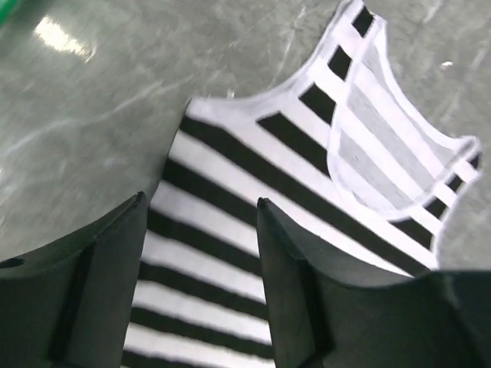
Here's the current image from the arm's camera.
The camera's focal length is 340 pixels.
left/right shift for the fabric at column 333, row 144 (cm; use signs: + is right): +11.4
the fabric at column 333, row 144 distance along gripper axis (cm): 13.2
